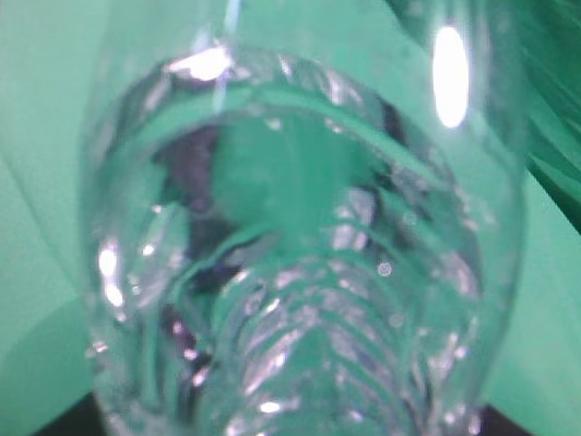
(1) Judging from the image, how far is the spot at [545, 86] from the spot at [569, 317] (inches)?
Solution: 7.5in
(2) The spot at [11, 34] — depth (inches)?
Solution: 11.2in
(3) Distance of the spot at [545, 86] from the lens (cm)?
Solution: 44.4cm
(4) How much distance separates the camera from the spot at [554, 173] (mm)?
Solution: 457mm
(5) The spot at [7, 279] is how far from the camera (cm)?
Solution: 22.9cm
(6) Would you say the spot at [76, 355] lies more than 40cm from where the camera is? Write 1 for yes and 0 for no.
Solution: 0
